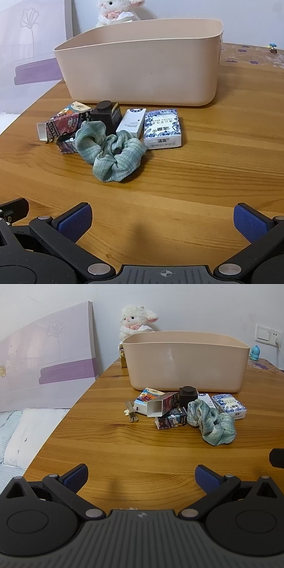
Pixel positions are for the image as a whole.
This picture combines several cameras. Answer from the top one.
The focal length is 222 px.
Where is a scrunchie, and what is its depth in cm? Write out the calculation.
Position in the image: (112, 151)
Edge pixels: (75, 140), (139, 166)
Apparent size = √((139 − 75)² + (166 − 140)²) = 69 px
True size ≈ 8.1 cm
Distance = focal length × true size ÷ apparent size = 222 × 8.1 ÷ 69 = 26.1 cm
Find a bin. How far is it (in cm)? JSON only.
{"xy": [137, 64], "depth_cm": 30.8}
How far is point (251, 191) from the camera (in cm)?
22.9
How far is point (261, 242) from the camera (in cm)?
7.1
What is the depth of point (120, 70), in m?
0.32
